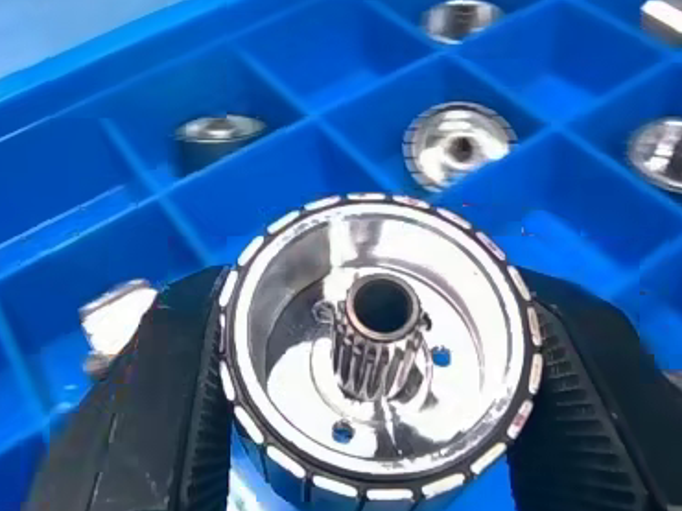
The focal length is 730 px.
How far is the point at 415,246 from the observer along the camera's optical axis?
0.089 metres

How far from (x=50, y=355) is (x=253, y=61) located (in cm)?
11.4

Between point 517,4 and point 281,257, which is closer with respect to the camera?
point 281,257

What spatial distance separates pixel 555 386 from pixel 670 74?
19.3 cm

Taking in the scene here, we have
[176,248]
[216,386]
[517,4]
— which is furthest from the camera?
[517,4]

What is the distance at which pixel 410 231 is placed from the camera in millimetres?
90

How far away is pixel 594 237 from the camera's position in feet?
0.749

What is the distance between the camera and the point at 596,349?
0.076 meters

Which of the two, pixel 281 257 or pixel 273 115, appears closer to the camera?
pixel 281 257

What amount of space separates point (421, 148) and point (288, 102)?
0.145 ft

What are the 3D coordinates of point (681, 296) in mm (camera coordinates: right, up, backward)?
(91, -11, -207)

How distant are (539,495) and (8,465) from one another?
4.92 inches

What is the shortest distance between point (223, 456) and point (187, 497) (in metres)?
0.016

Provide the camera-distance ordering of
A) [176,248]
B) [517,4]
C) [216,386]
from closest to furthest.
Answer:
1. [216,386]
2. [176,248]
3. [517,4]

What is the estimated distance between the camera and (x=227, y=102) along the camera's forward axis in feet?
0.833

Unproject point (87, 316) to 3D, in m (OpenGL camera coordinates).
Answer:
(-0.065, -0.015, -0.183)

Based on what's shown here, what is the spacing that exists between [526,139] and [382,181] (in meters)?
0.052

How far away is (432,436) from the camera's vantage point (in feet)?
0.257

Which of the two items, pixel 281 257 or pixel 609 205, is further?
pixel 609 205

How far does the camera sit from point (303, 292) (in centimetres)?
8.9

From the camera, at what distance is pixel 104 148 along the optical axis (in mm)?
236

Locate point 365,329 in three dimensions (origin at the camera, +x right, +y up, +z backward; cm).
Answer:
(0.2, -0.8, -7.8)

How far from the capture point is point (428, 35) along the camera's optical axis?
26.7cm
